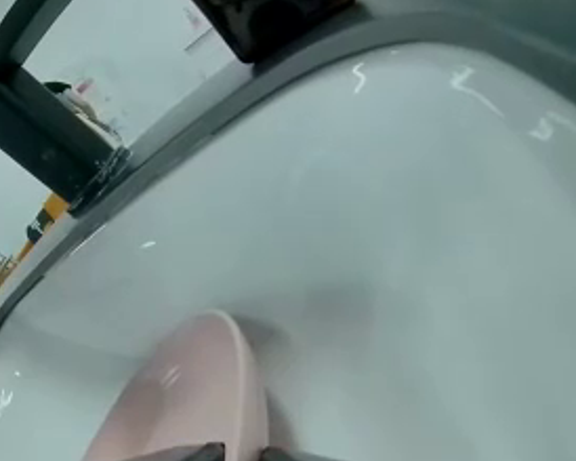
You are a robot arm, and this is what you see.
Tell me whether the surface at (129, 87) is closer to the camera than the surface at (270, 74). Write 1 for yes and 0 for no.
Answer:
0
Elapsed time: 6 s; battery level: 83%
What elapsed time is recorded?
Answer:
The recorded elapsed time is 6 s.
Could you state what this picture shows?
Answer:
The picture shows a pale pink dish at the tips of a dark gripper inside a shiny white basin with a grey rim.
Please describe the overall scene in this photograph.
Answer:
The photograph looks into a glossy white basin with a grey rim, in which a pale pink, rounded dish is held near dark gripper tips at the bottom edge. Dark objects stand at the rim in the upper part of the view. Beyond them are a pale background and a small patch of yellow-orange at the left.
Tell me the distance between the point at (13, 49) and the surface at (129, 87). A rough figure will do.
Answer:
2.8 m
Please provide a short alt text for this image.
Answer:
A pink dish near gripper tips in a glossy white basin.
